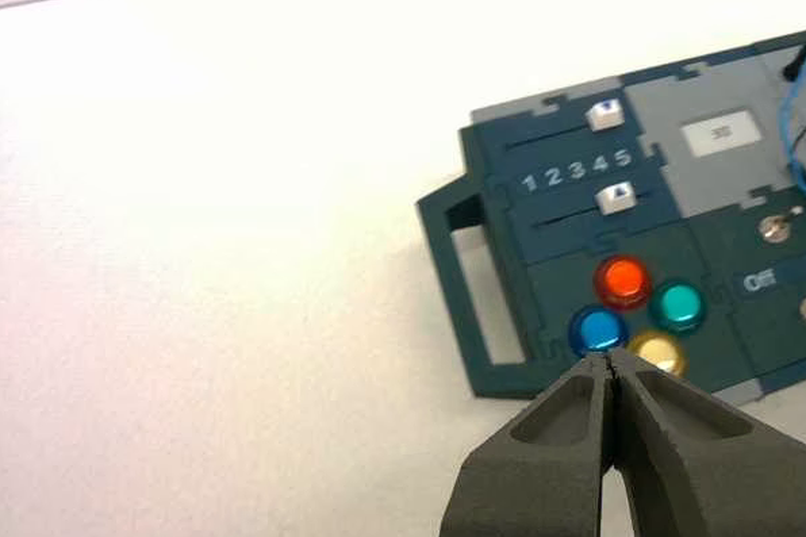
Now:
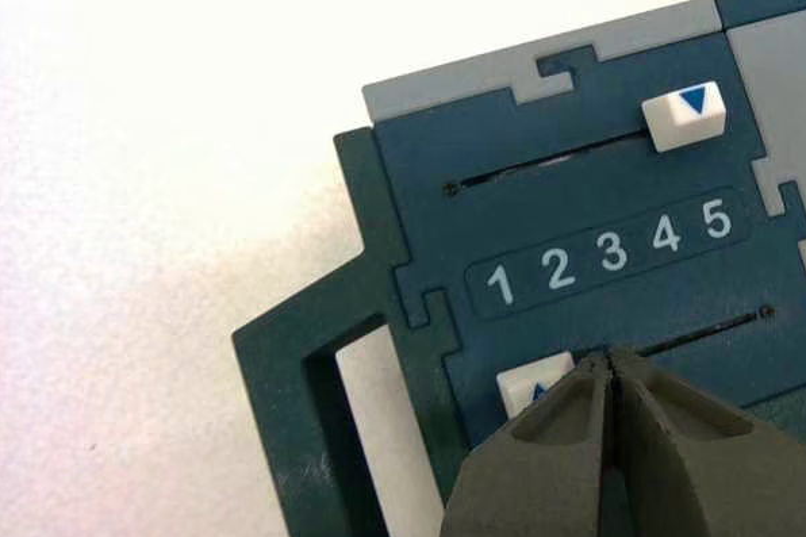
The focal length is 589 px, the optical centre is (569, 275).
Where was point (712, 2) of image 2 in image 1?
[616, 77]
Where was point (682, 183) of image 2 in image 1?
[606, 144]
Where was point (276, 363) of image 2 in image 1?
[435, 213]
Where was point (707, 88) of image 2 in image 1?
[612, 102]
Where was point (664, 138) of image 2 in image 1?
[595, 124]
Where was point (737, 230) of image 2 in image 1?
[633, 162]
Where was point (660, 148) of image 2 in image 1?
[594, 129]
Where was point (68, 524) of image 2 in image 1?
[290, 358]
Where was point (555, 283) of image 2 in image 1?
[552, 182]
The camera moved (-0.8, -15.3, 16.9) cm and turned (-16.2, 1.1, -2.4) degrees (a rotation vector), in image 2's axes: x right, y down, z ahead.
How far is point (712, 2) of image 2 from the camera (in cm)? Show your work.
Match in image 1: (616, 77)
Lens distortion: small
Without the rotation = (616, 77) rotated by (16.2, -1.1, 2.4) degrees = (624, -131)
Shift in y = -131 - 2 = -133 px
Pixels from centre = -131 - 275 = -406 px
Depth = (focal length · move down - pixels from centre · move ahead) / shift = (589 · (-15.3) - (-406) · 16.9) / (-133) = (-9011.7 - (-6861.4)) / (-133) = -2150.3 / (-133) = 16.2 cm
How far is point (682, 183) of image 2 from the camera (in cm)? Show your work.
Match in image 1: (606, 144)
Lens distortion: small
Without the rotation = (606, 144) rotated by (16.2, -1.1, 2.4) degrees = (608, -46)
Shift in y = -46 - 183 = -229 px
Pixels from centre = -46 - 275 = -321 px
Depth = (focal length · move down - pixels from centre · move ahead) / shift = (589 · (-15.3) - (-321) · 16.9) / (-229) = (-9011.7 - (-5424.9)) / (-229) = -3586.8 / (-229) = 15.7 cm
